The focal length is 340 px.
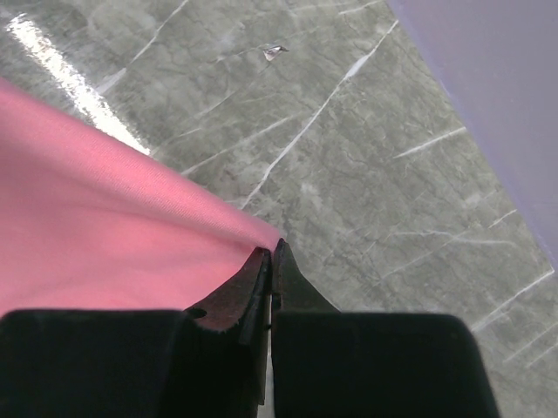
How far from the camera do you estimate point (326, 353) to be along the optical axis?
31mm

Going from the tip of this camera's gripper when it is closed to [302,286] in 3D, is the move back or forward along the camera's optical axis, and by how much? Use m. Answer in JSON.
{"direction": "back", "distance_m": 0.055}

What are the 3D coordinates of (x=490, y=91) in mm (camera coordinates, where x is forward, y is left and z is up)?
(257, -155, 88)

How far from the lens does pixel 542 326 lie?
284 mm

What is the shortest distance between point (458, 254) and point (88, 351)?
10.59 inches

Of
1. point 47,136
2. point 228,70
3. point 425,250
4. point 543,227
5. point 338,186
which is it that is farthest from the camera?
point 543,227

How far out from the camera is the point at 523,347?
278 millimetres

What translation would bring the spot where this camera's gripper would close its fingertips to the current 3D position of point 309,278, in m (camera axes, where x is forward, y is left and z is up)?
(0.071, -0.020, -0.027)

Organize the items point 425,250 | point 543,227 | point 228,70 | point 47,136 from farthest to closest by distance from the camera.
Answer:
point 543,227
point 425,250
point 228,70
point 47,136

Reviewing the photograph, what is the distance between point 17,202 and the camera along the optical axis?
17.8 centimetres

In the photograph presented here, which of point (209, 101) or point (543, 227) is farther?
point (543, 227)

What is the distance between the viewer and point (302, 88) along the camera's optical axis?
21.5 centimetres

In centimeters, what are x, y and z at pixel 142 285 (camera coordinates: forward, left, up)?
(19.8, 8.3, -4.5)

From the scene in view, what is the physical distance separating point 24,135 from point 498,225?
318 mm

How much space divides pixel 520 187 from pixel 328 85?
6.93 inches

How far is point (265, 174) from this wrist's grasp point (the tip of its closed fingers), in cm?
7.2

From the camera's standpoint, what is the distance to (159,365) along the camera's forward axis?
3.1 cm

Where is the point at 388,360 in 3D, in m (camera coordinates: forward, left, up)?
(0.031, -0.009, -0.014)

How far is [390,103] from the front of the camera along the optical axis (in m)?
0.235

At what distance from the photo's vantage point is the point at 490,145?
0.259m

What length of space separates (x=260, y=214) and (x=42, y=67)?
0.138m

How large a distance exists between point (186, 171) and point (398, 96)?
0.500ft

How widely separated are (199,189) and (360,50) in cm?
14.0

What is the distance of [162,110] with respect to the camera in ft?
0.628

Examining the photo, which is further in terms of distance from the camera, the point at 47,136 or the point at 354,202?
the point at 354,202

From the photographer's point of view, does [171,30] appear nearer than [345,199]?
Yes

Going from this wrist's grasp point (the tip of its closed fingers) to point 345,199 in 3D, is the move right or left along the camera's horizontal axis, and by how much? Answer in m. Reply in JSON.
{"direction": "right", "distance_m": 0.045}
